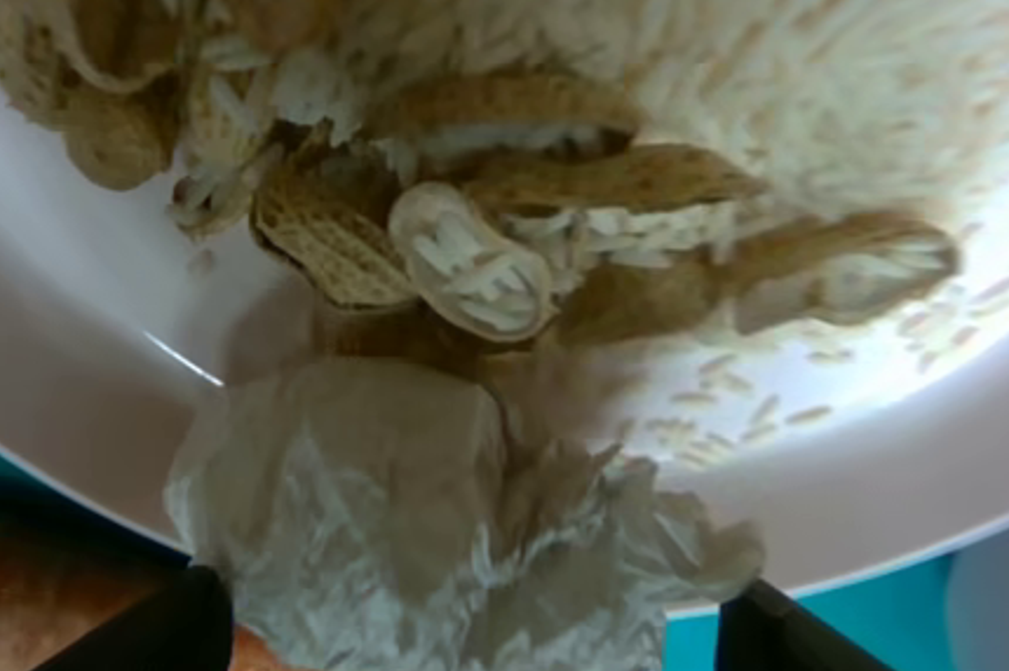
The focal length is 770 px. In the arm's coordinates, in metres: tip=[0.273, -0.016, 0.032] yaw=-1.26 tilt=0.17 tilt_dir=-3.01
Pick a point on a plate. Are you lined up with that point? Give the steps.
Plate: pixel (892, 437)
Where the gripper would land: (468, 608)
Offset right in the picture: about 0.064 m
Offset up in the picture: about 0.003 m
Picture right, in the arm's axes = (cos(yaw), sin(yaw)) = (cos(-1.26), sin(-1.26)) = (0.306, -0.952)
Picture up, in the arm's axes = (-sin(yaw), cos(yaw)) = (0.952, 0.306)
Move = offset right * picture right + offset up * picture up = 0.064 * (0.306, -0.952) + 0.003 * (0.952, 0.306) = (0.022, -0.060) m
Target = tip + move = (0.273, -0.016) + (0.022, -0.060) = (0.295, -0.076) m
Length of the move = sqrt(0.022^2 + (-0.060)^2) = 0.064 m
Lined up (within 0.02 m)? 0.064 >= 0.02, so no
